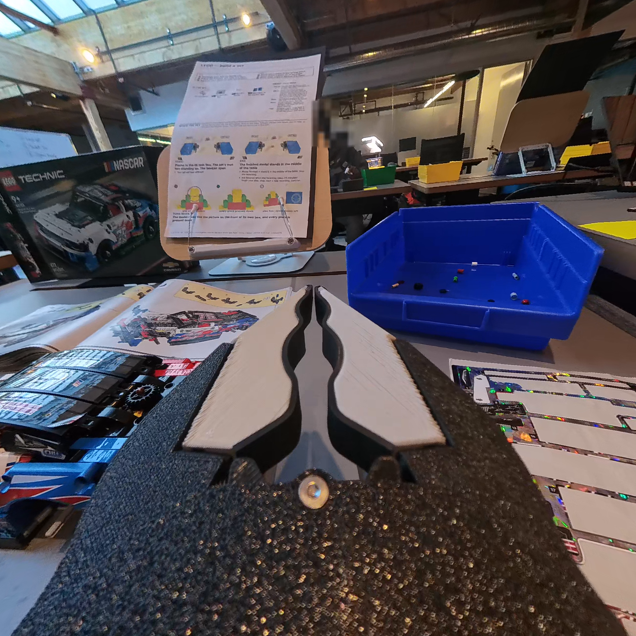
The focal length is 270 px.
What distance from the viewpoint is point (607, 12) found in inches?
169.96

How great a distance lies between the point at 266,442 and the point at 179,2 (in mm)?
7491

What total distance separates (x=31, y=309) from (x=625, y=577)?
2.730 ft

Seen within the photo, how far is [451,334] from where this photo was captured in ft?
0.96

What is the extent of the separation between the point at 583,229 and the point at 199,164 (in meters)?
0.62

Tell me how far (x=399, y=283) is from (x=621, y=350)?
0.844 ft

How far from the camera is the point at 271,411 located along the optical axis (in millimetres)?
72

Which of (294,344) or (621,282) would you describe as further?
(621,282)

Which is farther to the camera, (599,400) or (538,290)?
(538,290)

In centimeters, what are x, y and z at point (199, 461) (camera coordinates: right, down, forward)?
(-2.6, 3.2, 6.0)

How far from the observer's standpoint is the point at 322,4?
4.49m

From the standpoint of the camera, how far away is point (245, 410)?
0.07 meters

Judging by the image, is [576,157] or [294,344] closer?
[294,344]

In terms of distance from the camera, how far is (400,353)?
0.09 meters

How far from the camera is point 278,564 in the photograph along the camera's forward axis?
0.141 ft

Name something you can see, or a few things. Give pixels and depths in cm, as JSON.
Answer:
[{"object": "open booklet", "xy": [138, 319], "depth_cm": 36.8}, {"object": "sheet stand", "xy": [244, 161], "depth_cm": 52.5}, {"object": "partly built car", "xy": [61, 414], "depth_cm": 16.7}, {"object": "sticker sheet", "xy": [571, 432], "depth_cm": 18.9}, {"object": "blue bin", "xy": [466, 238], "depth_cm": 48.1}, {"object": "table", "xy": [589, 329], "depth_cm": 29.4}]

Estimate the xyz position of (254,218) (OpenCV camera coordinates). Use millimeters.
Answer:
(-121, -190, 518)

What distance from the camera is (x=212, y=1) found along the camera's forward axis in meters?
4.59
